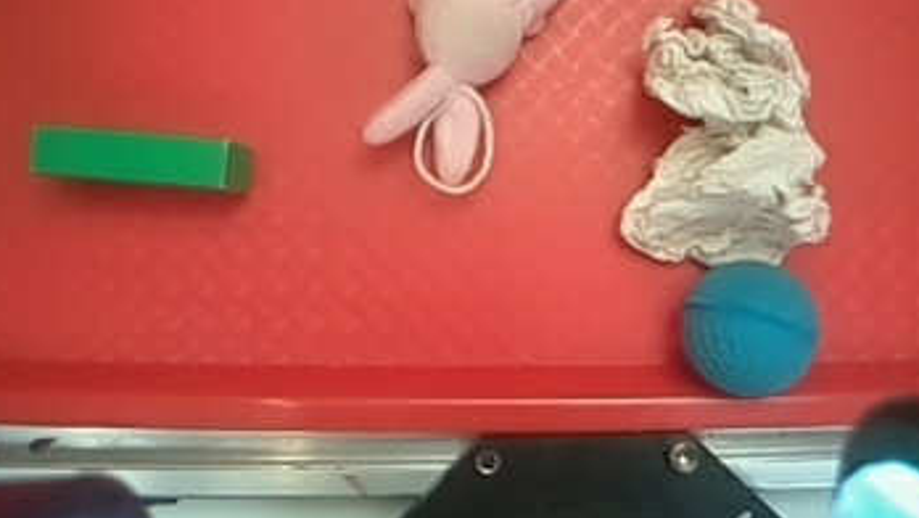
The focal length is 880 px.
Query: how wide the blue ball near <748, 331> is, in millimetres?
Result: approx. 42 mm
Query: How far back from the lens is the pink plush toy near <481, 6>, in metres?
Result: approx. 0.262 m
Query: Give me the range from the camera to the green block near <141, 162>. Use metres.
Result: approx. 0.256 m
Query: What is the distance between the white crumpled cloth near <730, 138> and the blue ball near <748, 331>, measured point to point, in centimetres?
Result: approx. 6.0 cm
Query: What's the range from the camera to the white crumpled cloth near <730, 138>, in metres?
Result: approx. 0.274 m
